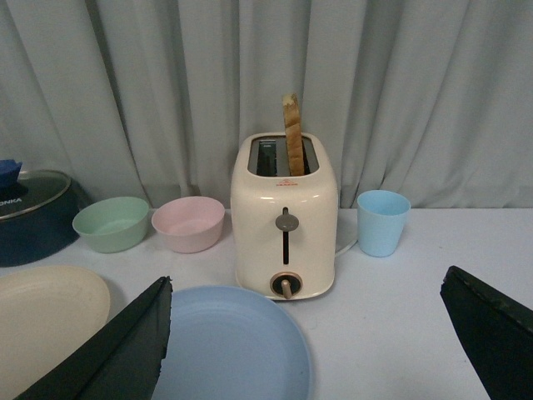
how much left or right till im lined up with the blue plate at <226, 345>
55 mm to the left.
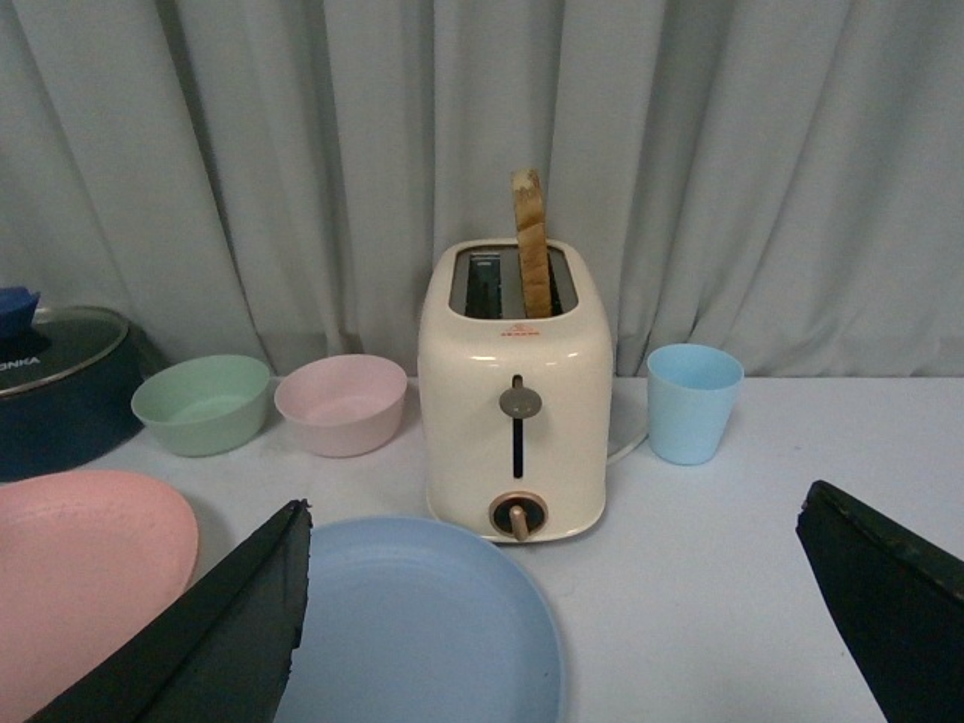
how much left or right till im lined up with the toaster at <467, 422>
18 mm to the left.
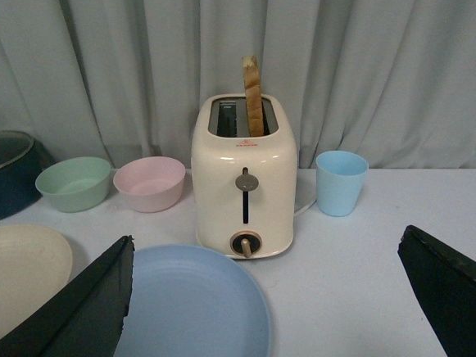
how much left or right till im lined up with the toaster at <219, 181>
17 mm to the left.
